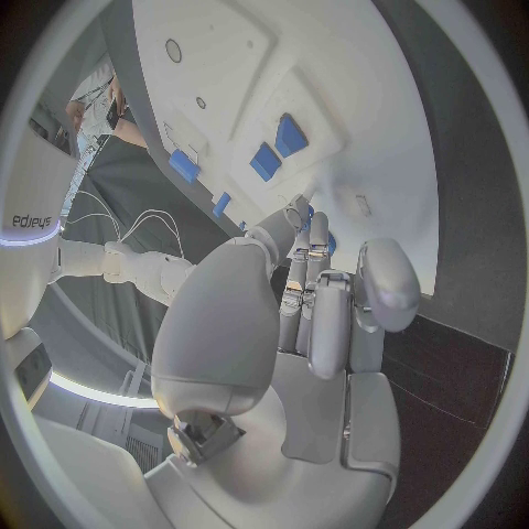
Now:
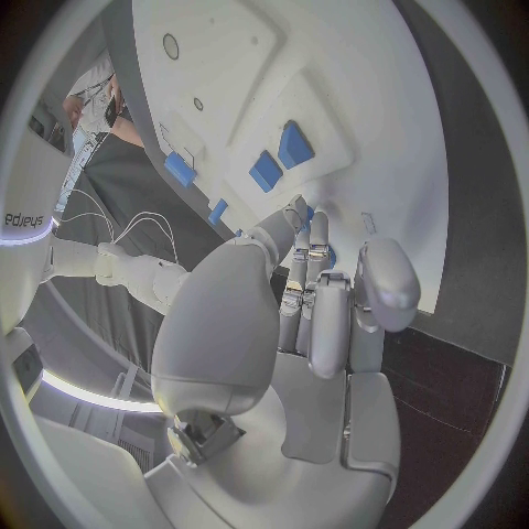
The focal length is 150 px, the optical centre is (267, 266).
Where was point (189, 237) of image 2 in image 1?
[193, 233]
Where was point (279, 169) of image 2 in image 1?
[277, 158]
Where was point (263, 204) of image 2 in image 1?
[264, 194]
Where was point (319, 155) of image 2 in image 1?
[312, 144]
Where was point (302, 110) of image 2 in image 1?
[295, 104]
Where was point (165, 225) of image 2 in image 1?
[171, 222]
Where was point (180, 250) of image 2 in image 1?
[185, 245]
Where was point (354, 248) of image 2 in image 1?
[352, 233]
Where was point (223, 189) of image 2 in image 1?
[226, 182]
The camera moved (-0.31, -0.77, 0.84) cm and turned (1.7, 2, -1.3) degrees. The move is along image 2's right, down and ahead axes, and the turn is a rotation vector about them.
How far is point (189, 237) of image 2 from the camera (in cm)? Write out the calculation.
In image 1: (193, 233)
Lens distortion: too large to triangulate
Depth by eye: about 105.0 cm
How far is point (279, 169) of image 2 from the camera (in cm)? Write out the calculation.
In image 1: (277, 158)
Lens distortion: too large to triangulate
Depth by eye: about 11.1 cm
